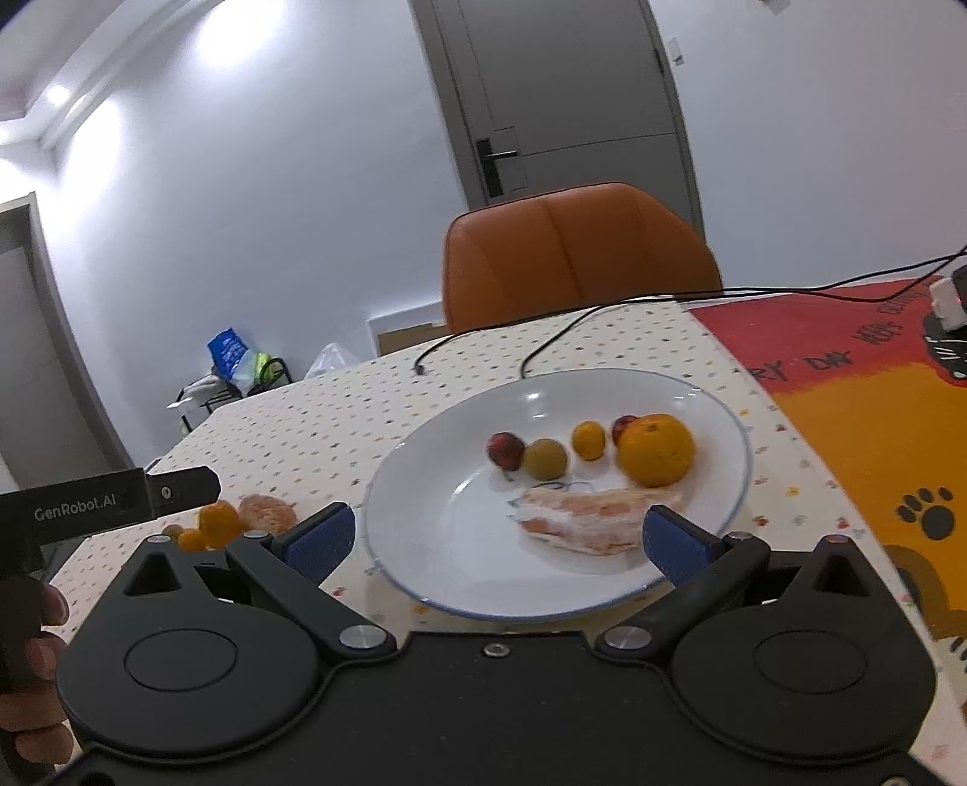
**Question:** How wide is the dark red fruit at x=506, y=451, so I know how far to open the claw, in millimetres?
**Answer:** 24mm

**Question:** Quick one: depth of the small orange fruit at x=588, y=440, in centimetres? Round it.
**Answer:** 27cm

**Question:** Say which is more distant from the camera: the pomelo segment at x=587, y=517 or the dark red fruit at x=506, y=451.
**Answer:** the dark red fruit

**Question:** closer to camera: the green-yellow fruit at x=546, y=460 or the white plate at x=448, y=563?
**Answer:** the white plate

